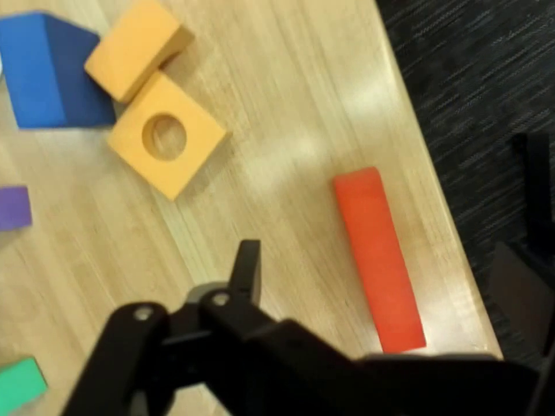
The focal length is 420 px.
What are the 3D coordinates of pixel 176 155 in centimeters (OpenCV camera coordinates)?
(-8.8, -4.6, 37.7)

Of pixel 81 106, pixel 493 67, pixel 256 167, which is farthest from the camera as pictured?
pixel 493 67

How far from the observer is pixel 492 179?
134.2 cm

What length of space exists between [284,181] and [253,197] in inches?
1.21

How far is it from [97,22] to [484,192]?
129.1 centimetres

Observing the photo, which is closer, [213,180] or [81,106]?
[81,106]

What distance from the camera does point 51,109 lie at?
30.3 cm

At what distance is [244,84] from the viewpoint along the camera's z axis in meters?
0.363

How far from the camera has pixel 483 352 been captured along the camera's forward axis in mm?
377

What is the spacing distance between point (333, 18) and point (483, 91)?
1.145m

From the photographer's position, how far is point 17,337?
430mm

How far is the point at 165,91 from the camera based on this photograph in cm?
34.6

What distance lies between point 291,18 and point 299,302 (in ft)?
0.810

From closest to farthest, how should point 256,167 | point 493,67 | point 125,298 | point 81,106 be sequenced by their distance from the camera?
point 81,106
point 256,167
point 125,298
point 493,67

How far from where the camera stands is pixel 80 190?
39.2 cm

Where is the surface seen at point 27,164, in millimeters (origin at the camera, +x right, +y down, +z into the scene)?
(-225, -39, 395)

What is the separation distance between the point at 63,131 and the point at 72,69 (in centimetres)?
8.5

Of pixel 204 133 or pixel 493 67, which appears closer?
pixel 204 133

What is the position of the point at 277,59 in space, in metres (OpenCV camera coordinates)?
(0.001, -0.125, 0.357)

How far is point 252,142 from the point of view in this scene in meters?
0.370

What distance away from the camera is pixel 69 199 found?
39.4 centimetres

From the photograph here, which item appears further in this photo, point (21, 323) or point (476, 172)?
point (476, 172)

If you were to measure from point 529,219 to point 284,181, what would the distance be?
1.229m
